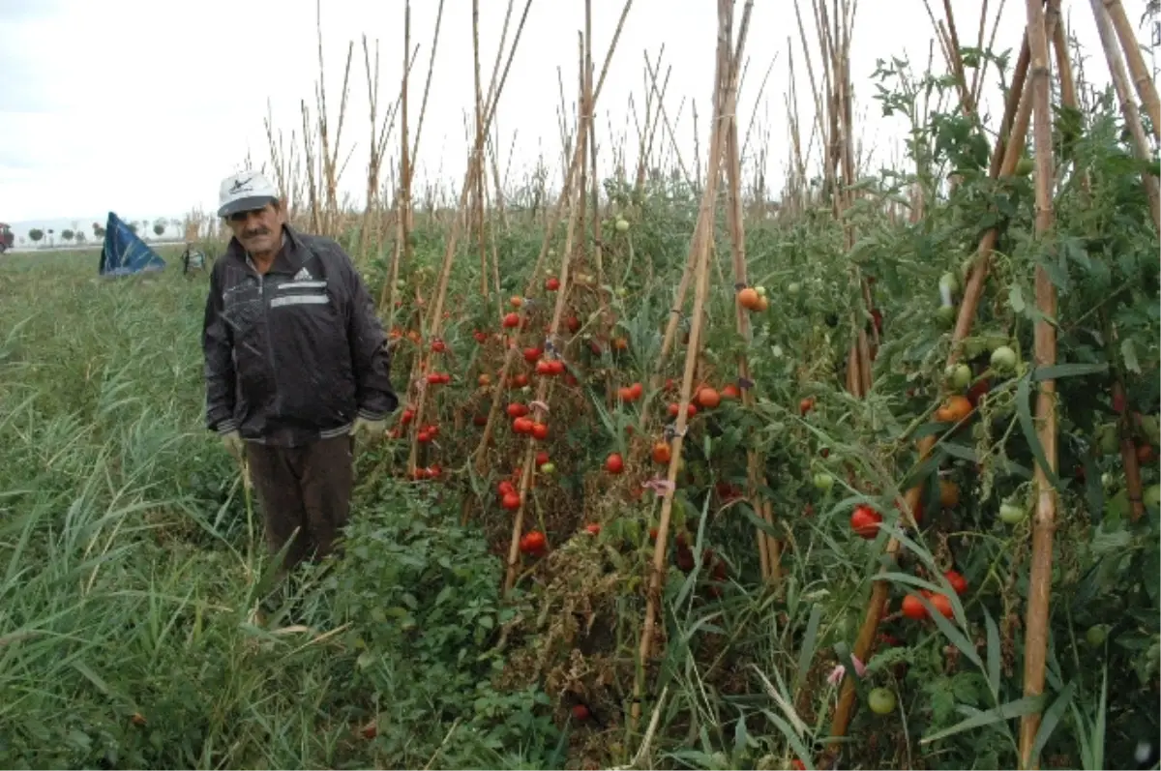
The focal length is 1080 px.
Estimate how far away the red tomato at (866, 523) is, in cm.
169.3
